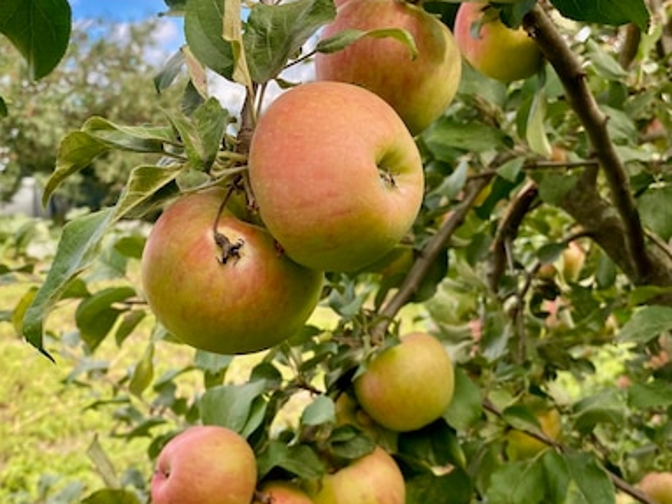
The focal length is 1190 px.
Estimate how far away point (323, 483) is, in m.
0.773
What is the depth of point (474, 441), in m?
0.918
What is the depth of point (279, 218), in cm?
49.0
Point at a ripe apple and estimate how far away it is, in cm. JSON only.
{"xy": [336, 174], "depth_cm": 49.3}
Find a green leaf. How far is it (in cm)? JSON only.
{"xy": [65, 269], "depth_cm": 46.3}
